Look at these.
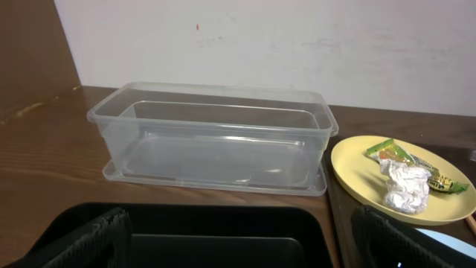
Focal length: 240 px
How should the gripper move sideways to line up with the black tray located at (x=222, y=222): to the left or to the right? left
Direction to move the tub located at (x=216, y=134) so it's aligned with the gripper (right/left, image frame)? right
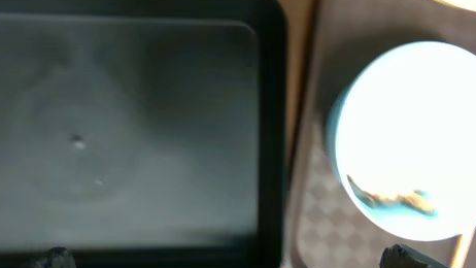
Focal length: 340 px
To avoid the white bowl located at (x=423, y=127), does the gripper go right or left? left
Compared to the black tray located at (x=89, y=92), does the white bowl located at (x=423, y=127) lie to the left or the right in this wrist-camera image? right
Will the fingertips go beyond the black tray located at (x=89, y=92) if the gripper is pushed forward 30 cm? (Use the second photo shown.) yes
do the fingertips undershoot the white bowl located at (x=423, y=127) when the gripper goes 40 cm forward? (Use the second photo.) no
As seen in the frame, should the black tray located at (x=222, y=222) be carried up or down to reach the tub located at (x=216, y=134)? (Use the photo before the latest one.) up
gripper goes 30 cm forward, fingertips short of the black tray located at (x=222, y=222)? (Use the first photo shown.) no
